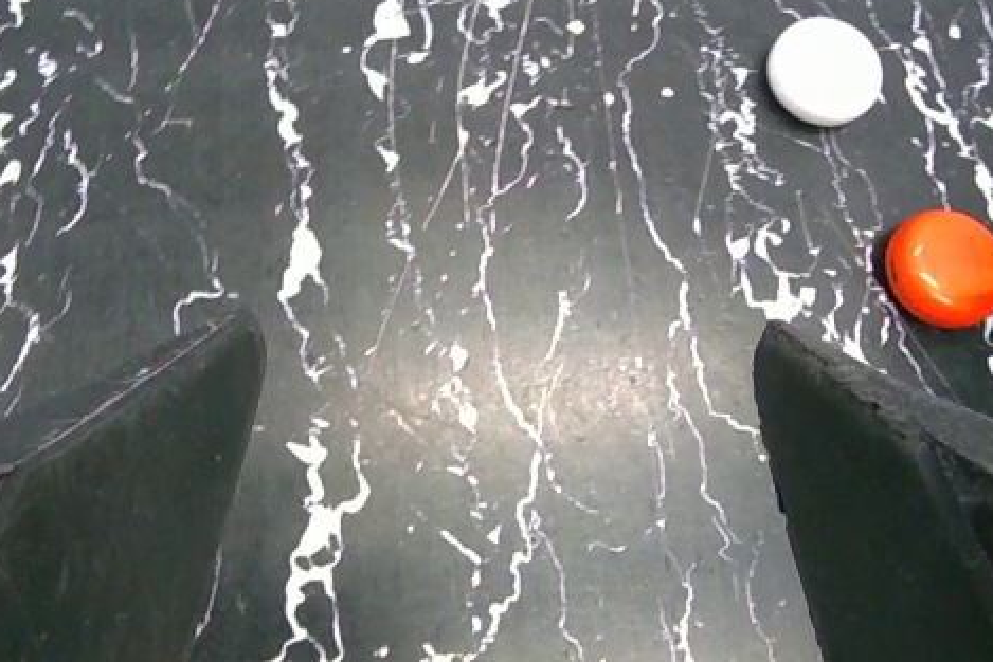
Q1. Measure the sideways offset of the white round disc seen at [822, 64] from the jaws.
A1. right: 13.3 cm

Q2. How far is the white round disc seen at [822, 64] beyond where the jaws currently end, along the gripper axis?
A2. 20.3 cm

